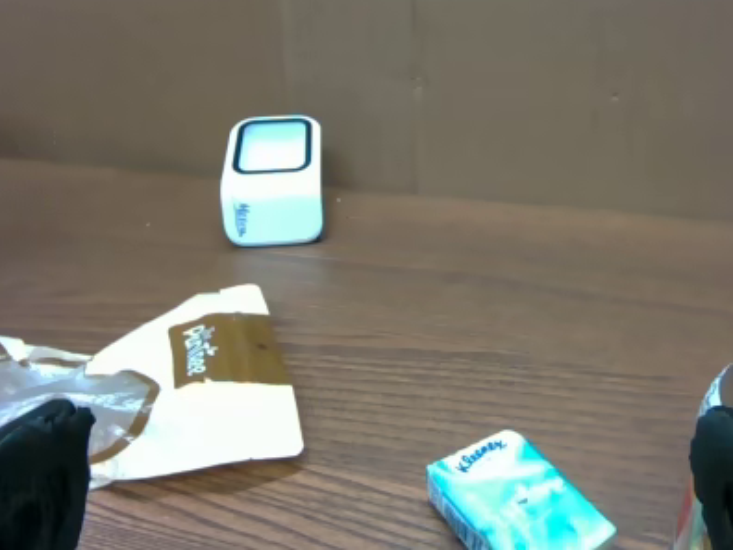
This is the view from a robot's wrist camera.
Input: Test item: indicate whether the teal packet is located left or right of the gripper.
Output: right
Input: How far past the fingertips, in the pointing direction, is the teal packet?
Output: ~117 millimeters
